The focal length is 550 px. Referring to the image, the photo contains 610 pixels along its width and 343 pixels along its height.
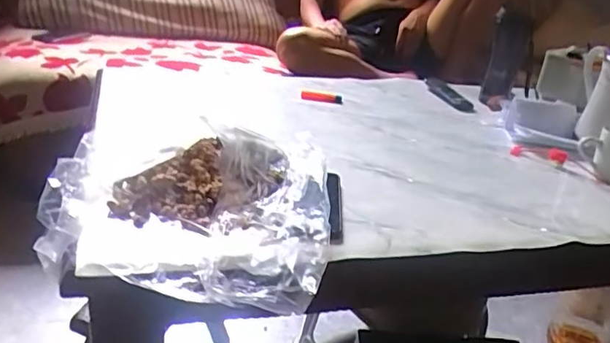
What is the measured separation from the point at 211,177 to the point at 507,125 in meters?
0.689

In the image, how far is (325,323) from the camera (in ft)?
4.137

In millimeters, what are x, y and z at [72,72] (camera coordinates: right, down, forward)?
(-612, -260, 1475)

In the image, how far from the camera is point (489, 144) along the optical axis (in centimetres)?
103.2

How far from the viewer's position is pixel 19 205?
1502 mm

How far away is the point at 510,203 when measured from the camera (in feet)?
2.571

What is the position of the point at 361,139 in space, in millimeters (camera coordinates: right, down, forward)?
(99, -55, 964)

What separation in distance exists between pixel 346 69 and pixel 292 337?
2.533 ft

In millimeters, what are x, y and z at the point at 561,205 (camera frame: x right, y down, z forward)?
(403, 53, 854)

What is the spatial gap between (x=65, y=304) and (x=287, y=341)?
494 mm

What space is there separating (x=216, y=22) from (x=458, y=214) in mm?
1530

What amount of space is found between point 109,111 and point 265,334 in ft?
2.616

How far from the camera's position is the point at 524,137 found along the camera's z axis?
1.037 meters

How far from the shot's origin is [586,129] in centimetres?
102.9

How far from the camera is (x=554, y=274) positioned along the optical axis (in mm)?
722

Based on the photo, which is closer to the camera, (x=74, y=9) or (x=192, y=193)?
(x=192, y=193)

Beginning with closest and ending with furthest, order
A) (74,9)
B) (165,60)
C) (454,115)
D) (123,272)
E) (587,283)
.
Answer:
1. (123,272)
2. (587,283)
3. (454,115)
4. (165,60)
5. (74,9)

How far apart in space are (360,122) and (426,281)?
15.90 inches

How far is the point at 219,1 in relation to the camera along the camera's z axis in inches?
79.54

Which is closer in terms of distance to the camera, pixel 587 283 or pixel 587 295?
pixel 587 283

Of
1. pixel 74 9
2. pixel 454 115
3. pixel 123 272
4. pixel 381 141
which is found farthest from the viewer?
pixel 74 9

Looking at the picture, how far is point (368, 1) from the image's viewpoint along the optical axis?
184.2 cm

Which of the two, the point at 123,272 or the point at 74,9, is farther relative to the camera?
the point at 74,9
